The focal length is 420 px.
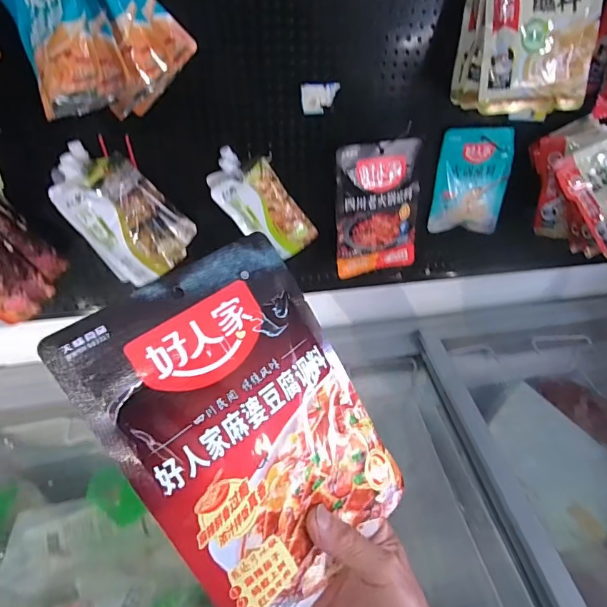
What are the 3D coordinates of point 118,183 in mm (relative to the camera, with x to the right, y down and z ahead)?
(-229, -153, 554)

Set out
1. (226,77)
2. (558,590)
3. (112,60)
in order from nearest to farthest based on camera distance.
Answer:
(112,60) → (558,590) → (226,77)

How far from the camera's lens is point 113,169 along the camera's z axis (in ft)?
1.799

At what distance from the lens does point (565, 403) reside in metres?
0.873

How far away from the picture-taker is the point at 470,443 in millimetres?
701

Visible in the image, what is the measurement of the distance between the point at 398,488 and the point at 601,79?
2.080ft

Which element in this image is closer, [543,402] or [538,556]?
[538,556]

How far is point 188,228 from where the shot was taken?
65.7 cm

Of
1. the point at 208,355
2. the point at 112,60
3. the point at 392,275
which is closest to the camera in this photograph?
the point at 208,355

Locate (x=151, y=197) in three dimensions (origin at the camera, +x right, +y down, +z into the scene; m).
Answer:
(-0.211, -0.152, 0.619)

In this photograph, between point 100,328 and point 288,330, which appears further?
point 288,330

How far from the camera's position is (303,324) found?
32.7 cm

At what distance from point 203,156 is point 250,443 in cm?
61.3

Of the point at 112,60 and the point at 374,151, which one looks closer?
the point at 112,60

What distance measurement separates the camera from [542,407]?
871 millimetres

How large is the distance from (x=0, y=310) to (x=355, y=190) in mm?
507

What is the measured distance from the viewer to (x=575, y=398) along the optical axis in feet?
2.818

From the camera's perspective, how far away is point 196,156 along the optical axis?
0.761 meters

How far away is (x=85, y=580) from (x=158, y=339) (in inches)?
22.56

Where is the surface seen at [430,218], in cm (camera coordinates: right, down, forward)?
(23.2, -15.5, 73.4)

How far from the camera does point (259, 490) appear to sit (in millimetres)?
289

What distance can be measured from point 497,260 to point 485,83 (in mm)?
439

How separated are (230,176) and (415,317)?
1.799 feet
